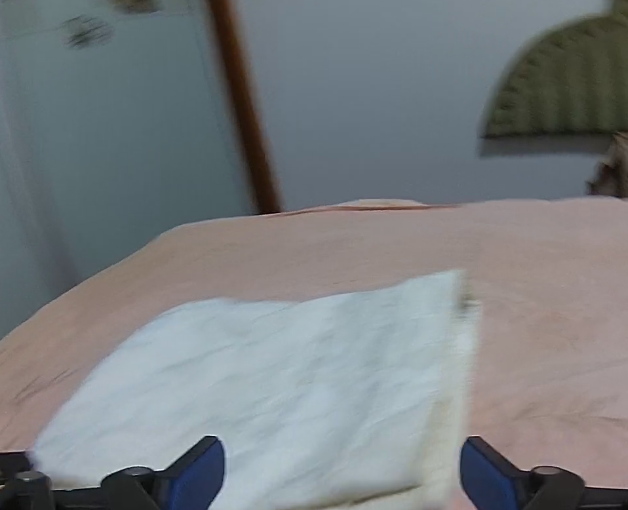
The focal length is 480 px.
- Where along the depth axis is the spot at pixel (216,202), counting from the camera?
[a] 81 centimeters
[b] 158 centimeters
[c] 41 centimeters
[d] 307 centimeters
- [b]
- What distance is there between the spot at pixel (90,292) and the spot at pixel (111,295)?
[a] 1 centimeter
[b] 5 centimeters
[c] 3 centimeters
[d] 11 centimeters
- [b]
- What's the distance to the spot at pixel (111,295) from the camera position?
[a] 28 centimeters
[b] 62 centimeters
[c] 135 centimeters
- [b]
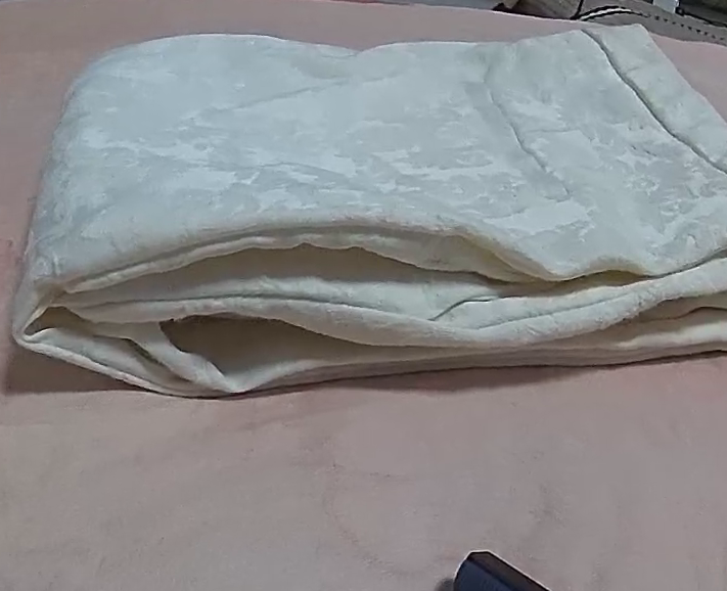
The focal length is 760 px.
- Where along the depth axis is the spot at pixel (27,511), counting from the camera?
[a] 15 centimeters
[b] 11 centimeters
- [a]
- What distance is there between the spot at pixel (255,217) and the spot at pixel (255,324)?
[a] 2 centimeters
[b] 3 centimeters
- [b]
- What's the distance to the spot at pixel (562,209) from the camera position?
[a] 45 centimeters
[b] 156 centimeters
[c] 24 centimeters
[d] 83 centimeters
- [c]
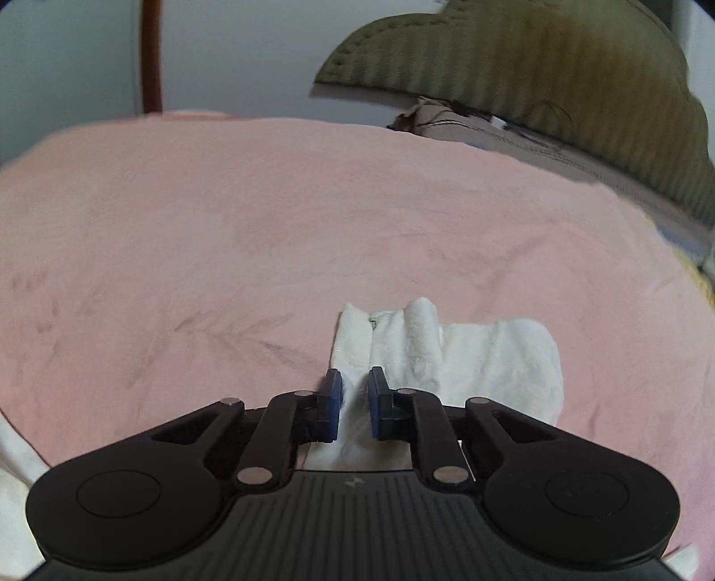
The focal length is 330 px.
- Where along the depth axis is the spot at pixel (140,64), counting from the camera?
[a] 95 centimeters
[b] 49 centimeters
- [a]
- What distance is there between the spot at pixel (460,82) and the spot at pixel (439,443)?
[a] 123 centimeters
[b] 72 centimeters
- [a]
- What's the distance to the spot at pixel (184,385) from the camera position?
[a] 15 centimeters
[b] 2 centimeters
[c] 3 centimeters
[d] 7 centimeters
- [a]
